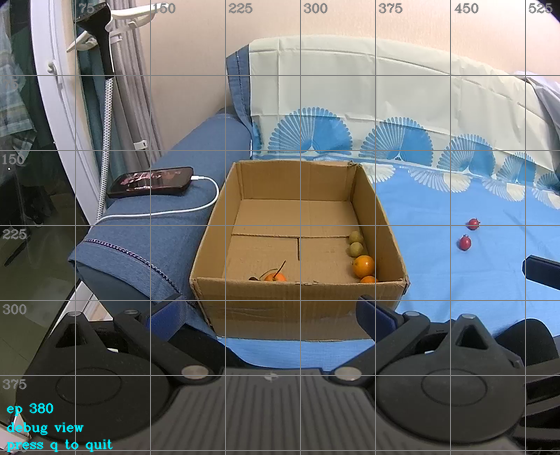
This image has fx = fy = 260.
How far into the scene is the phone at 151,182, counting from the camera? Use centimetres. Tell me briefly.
The depth of the phone at 151,182 is 42.7 centimetres.

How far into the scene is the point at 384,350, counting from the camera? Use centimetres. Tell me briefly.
The depth of the point at 384,350 is 6.9 centimetres.

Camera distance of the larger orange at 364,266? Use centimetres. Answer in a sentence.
The distance between the lens and the larger orange at 364,266 is 40.9 centimetres.

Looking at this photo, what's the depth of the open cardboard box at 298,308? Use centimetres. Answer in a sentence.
From where the picture was taken, the open cardboard box at 298,308 is about 33.0 centimetres away.

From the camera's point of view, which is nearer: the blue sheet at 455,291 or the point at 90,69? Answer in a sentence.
For the blue sheet at 455,291 versus the point at 90,69, closer to the camera is the blue sheet at 455,291.

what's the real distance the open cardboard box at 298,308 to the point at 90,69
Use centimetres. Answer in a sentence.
The Euclidean distance from the open cardboard box at 298,308 to the point at 90,69 measures 98.3 centimetres.

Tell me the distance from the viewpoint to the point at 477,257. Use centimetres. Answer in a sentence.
The camera is separated from the point at 477,257 by 46.9 centimetres.

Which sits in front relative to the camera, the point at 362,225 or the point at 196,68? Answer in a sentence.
Comparing the point at 362,225 and the point at 196,68, the smaller distance from the camera belongs to the point at 362,225.

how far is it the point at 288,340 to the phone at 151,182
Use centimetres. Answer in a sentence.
The distance from the point at 288,340 to the phone at 151,182 is 35.7 centimetres.

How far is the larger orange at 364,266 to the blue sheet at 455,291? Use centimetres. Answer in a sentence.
A string stretched from the larger orange at 364,266 to the blue sheet at 455,291 would measure 21.7 centimetres.

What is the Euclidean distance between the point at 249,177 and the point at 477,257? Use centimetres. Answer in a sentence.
Measured point to point, the point at 249,177 and the point at 477,257 are 57.8 centimetres apart.

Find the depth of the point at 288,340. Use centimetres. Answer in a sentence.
The camera's distance to the point at 288,340 comes out to 38.2 centimetres.

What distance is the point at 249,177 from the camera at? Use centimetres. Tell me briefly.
The camera depth at the point at 249,177 is 58.8 centimetres.

